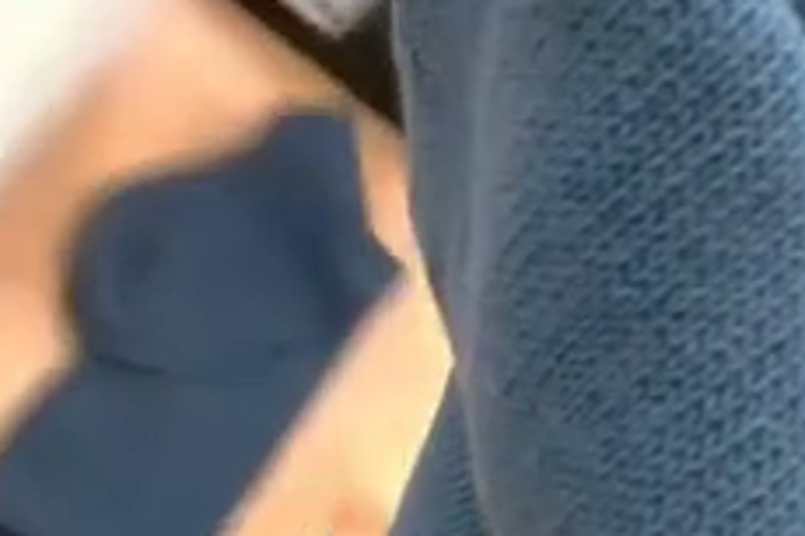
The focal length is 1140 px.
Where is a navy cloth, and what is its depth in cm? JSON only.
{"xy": [232, 268], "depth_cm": 46.7}
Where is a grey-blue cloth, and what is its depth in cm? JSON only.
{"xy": [775, 68], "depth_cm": 6.9}
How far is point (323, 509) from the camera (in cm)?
44.7
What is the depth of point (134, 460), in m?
0.403
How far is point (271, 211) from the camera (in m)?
0.490
